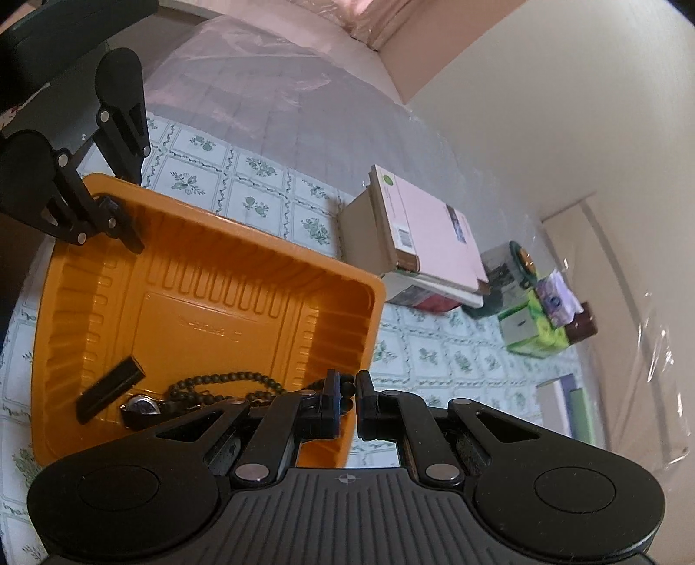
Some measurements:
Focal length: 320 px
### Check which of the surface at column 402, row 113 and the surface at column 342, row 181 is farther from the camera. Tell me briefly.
My answer is the surface at column 402, row 113.

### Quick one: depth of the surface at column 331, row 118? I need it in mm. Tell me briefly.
Around 674mm.

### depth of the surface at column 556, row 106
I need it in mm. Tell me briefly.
About 1056mm.

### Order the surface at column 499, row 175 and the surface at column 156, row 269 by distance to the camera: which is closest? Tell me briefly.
The nearer one is the surface at column 156, row 269.

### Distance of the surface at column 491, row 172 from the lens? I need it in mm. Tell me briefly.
That's 1429mm.

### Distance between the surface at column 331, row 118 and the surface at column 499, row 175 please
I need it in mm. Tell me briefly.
The distance is about 1133mm.

